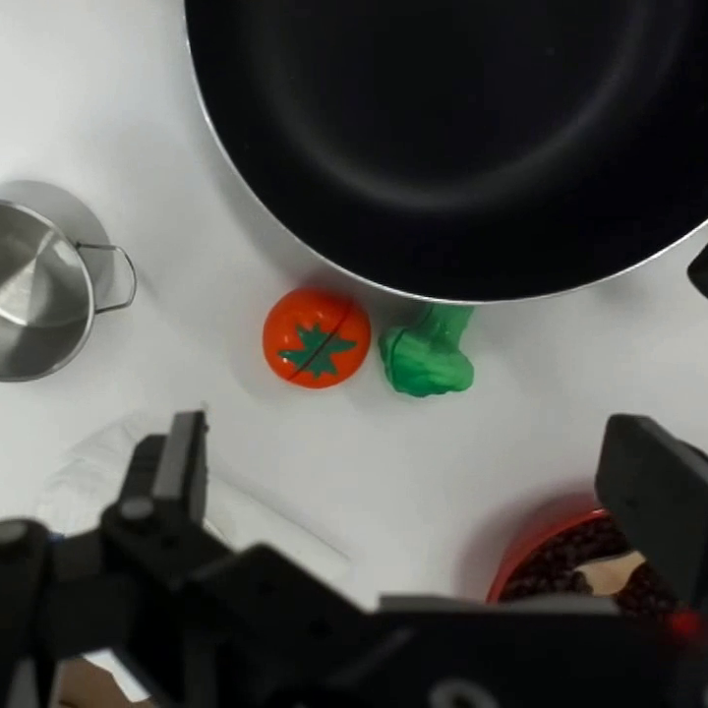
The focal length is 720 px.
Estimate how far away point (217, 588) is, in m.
0.091
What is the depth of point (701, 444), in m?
0.447
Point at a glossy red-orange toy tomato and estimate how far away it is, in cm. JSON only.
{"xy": [318, 332], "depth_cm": 37.9}
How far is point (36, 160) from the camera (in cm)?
39.5
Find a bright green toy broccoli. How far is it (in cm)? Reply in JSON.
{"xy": [427, 365], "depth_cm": 38.1}
